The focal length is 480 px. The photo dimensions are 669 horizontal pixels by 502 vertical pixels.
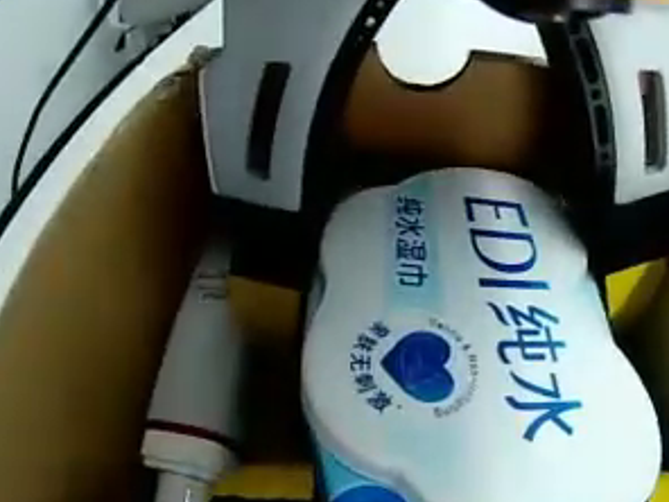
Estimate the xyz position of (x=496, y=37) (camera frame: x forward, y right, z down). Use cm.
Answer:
(35.7, 12.7, -18.2)

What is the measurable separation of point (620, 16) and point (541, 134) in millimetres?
67

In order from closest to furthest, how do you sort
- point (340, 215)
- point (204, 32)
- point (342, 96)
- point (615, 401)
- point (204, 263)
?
point (615, 401)
point (342, 96)
point (340, 215)
point (204, 263)
point (204, 32)

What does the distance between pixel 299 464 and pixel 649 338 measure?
4.10 inches

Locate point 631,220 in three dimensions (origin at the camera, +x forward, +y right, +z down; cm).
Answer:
(10.3, 7.4, -0.8)

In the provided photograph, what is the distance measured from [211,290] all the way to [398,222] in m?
0.067

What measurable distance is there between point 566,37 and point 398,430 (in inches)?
3.42

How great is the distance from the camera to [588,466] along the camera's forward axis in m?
0.072

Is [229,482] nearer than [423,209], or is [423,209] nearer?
[229,482]

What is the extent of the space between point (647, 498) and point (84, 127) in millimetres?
349

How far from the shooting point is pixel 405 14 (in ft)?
1.283

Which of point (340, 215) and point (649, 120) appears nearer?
point (649, 120)

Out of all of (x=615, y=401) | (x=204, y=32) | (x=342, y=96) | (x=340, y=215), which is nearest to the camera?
(x=615, y=401)

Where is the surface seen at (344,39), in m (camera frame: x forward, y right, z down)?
(0.089, 0.000, -0.042)

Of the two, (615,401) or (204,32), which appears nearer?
(615,401)

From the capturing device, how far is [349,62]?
98mm

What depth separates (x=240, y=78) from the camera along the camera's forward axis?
0.097 metres

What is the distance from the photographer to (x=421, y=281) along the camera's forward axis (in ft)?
0.344

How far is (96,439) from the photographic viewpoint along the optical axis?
4.15 inches

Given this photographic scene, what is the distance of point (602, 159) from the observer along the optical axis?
9.7 centimetres

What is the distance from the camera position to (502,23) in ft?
1.242

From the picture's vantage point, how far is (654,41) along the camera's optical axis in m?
0.076

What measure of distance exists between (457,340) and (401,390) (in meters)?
0.016
